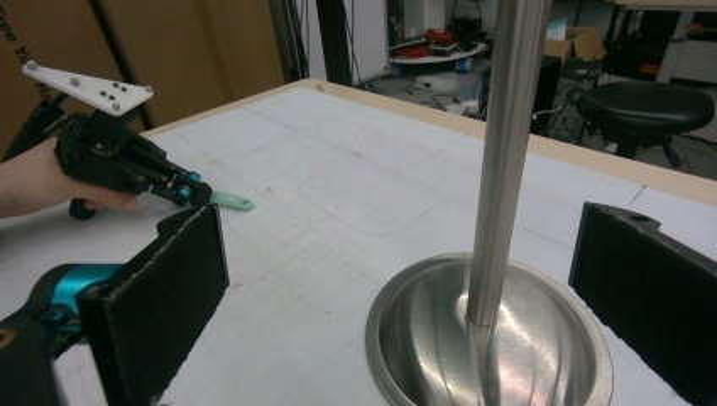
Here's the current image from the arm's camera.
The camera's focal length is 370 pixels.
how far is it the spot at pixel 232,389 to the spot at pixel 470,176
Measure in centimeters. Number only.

30.2

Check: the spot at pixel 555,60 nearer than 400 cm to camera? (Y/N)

Y

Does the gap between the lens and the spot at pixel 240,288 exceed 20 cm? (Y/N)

Y

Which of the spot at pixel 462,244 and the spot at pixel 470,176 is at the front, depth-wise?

spot at pixel 462,244

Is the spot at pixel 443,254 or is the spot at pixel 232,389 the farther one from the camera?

spot at pixel 443,254

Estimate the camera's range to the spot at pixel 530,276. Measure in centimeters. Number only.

26.5

